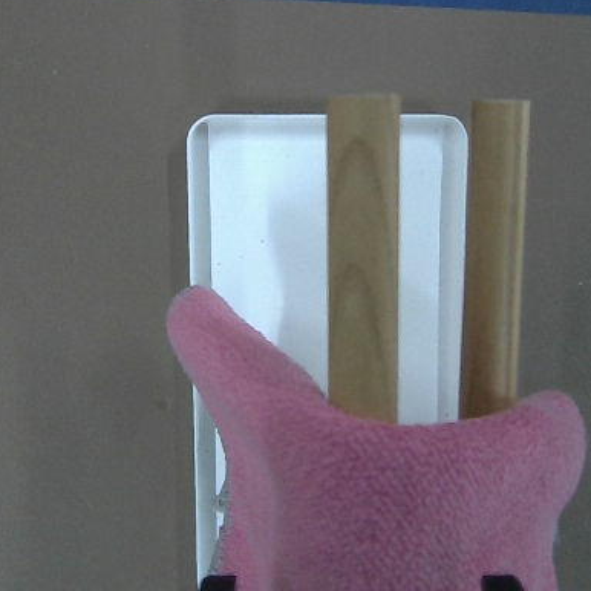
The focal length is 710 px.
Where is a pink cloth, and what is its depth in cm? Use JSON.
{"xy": [346, 502], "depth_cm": 13.6}
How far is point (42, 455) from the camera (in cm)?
27.2
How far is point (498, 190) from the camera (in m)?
0.175
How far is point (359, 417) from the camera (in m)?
0.144
